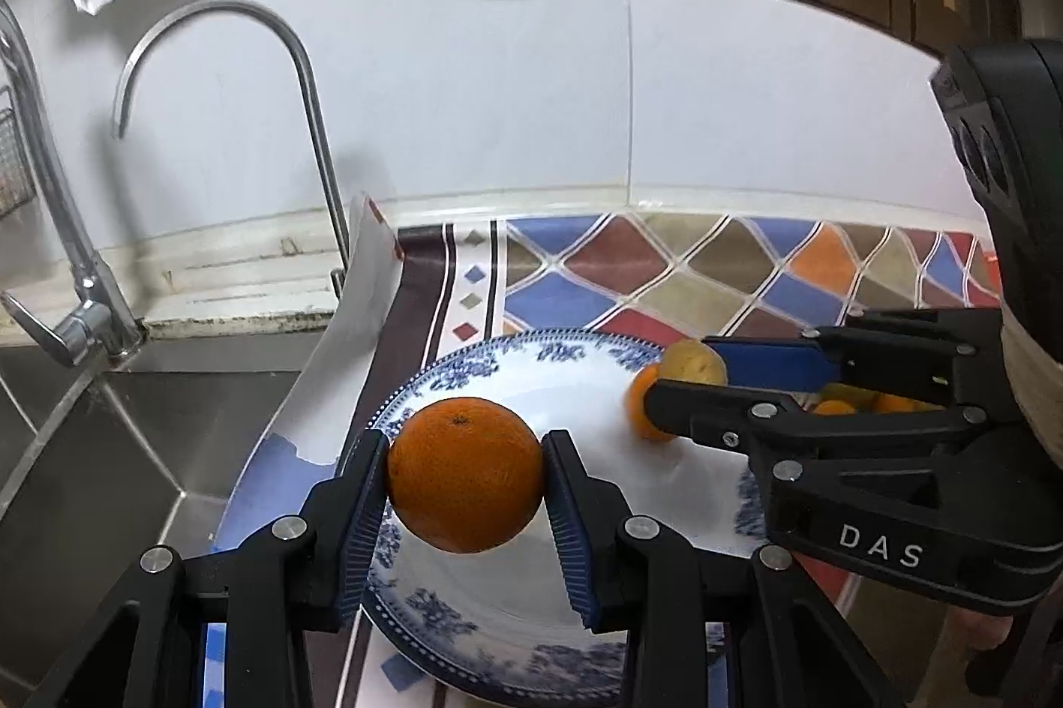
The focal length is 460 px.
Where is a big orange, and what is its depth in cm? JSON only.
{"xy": [463, 466], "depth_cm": 10.1}
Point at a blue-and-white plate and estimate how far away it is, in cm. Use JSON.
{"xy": [488, 622], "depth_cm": 15.3}
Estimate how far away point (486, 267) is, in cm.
38.0
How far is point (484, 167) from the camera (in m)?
0.364
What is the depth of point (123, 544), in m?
0.212
